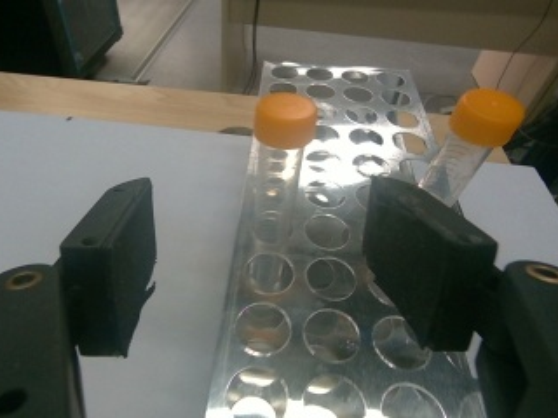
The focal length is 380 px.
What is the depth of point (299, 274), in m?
0.148
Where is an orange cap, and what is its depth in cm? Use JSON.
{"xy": [286, 110], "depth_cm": 12.4}
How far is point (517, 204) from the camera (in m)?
0.279
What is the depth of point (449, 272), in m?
0.073
